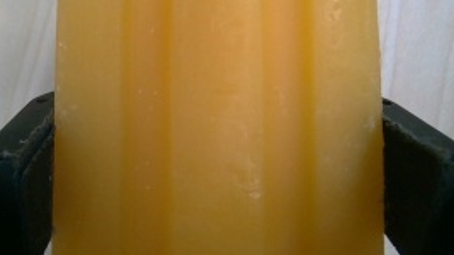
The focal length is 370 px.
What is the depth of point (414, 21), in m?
0.147
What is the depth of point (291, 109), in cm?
7.5
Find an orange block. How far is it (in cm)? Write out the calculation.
Position in the image: (215, 114)
Edge pixels: (56, 112), (381, 112)
Size in pixels = 381 − 56 = 325 px
Actual size ≈ 6.7 cm
Distance from the camera = focal length × actual size ÷ size in pixels = 370 × 6.7 ÷ 325 = 7.6 cm
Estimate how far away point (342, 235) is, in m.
0.074
